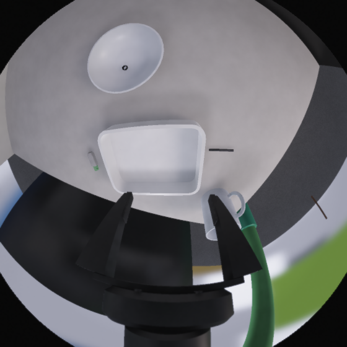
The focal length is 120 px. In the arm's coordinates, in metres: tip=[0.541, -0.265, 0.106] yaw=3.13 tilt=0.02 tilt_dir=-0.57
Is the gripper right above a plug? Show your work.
Plug: pixel (93, 160)
Going straight down, the gripper lands at: (174, 143)
Offset right in the picture: about -0.203 m
Offset up in the picture: about -0.041 m
Picture right, in the arm's axes = (cos(yaw), sin(yaw)) = (cos(3.13), sin(3.13)) = (-1.000, 0.012)
Picture up, in the arm's axes = (-sin(yaw), cos(yaw)) = (-0.012, -1.000)
Move = offset right * picture right + offset up * picture up = -0.203 * (-1.000, 0.012) + (-0.041) * (-0.012, -1.000) = (0.203, 0.039) m
Goal = tip + move = (0.541, -0.265) + (0.203, 0.039) = (0.744, -0.226) m
Length of the move = sqrt(0.203^2 + 0.039^2) = 0.207 m
Lined up (within 0.02 m)? 0.207 >= 0.02, so no
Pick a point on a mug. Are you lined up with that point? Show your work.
Mug: pixel (228, 204)
Going straight down, the gripper lands at: (174, 143)
Offset right in the picture: about 0.141 m
Offset up in the picture: about -0.124 m
Picture right, in the arm's axes = (cos(yaw), sin(yaw)) = (cos(3.13), sin(3.13)) = (-1.000, 0.012)
Picture up, in the arm's axes = (-sin(yaw), cos(yaw)) = (-0.012, -1.000)
Move = offset right * picture right + offset up * picture up = 0.141 * (-1.000, 0.012) + (-0.124) * (-0.012, -1.000) = (-0.140, 0.126) m
Goal = tip + move = (0.541, -0.265) + (-0.140, 0.126) = (0.401, -0.139) m
Length of the move = sqrt((-0.140)^2 + 0.126^2) = 0.188 m
Lined up (within 0.02 m)? 0.188 >= 0.02, so no
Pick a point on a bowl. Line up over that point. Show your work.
Bowl: pixel (126, 53)
Going straight down, the gripper lands at: (174, 143)
Offset right in the picture: about -0.093 m
Offset up in the picture: about 0.189 m
Picture right, in the arm's axes = (cos(yaw), sin(yaw)) = (cos(3.13), sin(3.13)) = (-1.000, 0.012)
Picture up, in the arm's axes = (-sin(yaw), cos(yaw)) = (-0.012, -1.000)
Move = offset right * picture right + offset up * picture up = -0.093 * (-1.000, 0.012) + 0.189 * (-0.012, -1.000) = (0.091, -0.190) m
Goal = tip + move = (0.541, -0.265) + (0.091, -0.190) = (0.632, -0.455) m
Length of the move = sqrt(0.091^2 + (-0.190)^2) = 0.211 m
Lined up before moving (within 0.02 m)? 0.211 >= 0.02, so no
